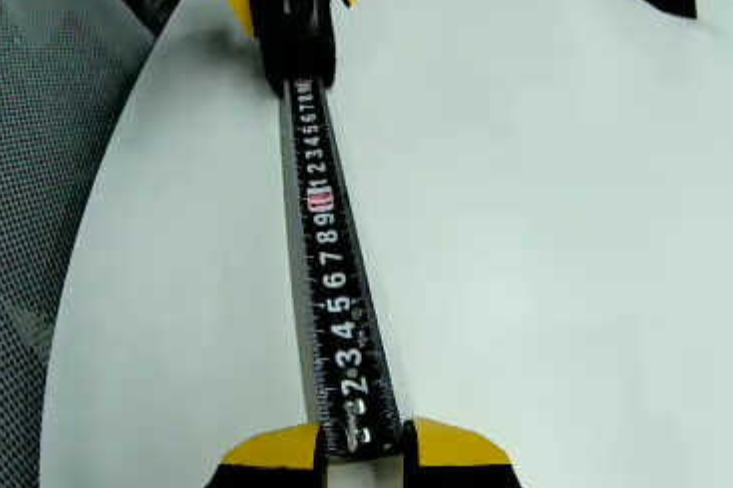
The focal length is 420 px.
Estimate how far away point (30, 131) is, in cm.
20.7
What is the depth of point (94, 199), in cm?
20.6
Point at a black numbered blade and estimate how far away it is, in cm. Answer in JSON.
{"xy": [358, 415], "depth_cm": 11.9}
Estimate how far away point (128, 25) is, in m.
0.329
